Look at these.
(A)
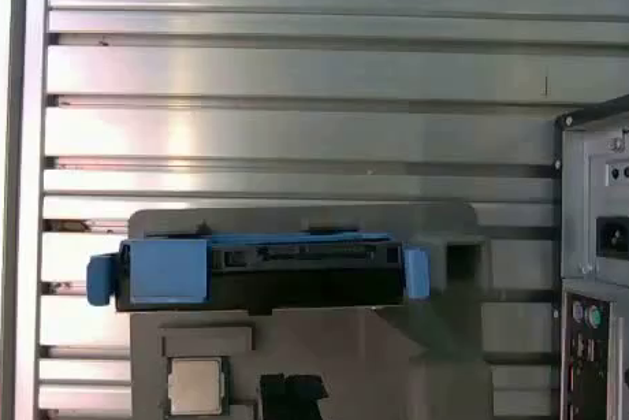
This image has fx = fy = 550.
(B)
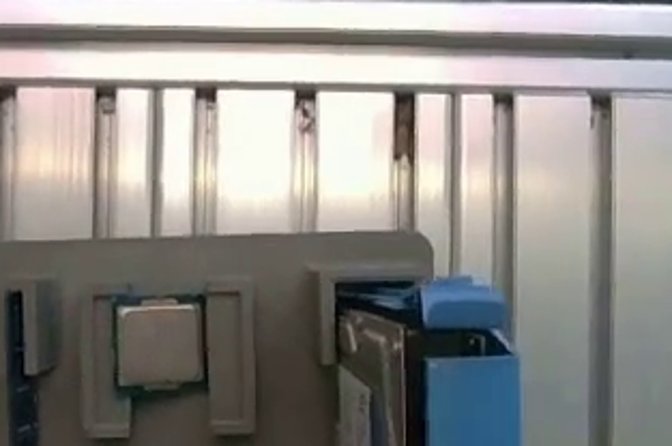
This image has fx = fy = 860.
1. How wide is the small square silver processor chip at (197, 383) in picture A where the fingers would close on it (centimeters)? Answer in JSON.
{"result_cm": 3.7}
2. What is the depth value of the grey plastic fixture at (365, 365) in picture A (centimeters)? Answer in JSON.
{"result_cm": 33.2}
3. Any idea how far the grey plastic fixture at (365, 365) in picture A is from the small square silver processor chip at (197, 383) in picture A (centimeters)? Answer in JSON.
{"result_cm": 10.3}
